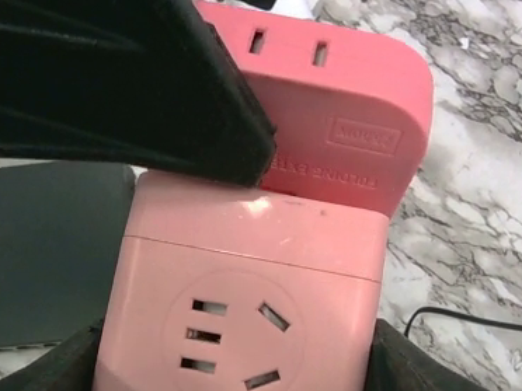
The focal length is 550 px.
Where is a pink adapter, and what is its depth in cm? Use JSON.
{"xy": [239, 327], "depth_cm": 11.7}
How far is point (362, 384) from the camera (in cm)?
12.0
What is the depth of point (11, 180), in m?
0.30
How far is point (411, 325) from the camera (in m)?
0.29
